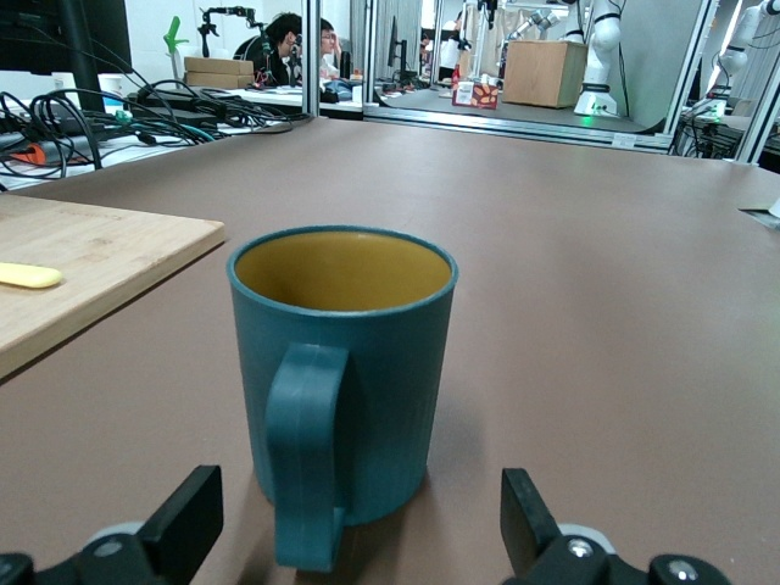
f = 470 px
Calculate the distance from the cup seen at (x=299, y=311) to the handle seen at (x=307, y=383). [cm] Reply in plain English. Straight-line distance, the cup seen at (x=299, y=311) to the handle seen at (x=307, y=383): 2.2cm.
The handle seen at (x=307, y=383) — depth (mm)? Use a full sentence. The distance from the camera to the handle seen at (x=307, y=383) is 125mm.
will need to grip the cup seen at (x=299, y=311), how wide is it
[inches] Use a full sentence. In reality, the cup seen at (x=299, y=311) is 2.8in wide.
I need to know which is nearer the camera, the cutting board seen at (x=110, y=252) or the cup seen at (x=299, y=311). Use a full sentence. For the cutting board seen at (x=110, y=252) versus the cup seen at (x=299, y=311), closer to the camera is the cup.
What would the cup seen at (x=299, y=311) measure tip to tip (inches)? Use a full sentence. The longest measurement of the cup seen at (x=299, y=311) is around 4.6in.
